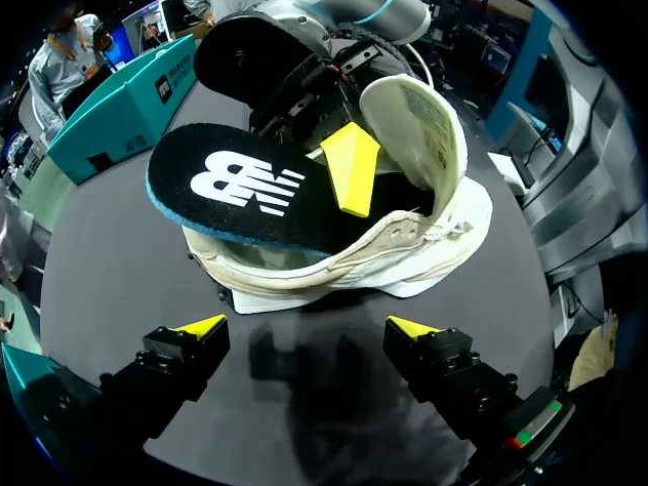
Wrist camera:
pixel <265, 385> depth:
16 cm
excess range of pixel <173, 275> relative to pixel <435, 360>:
12 cm
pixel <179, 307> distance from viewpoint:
18 cm
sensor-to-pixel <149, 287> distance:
18 cm
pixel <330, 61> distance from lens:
10 cm
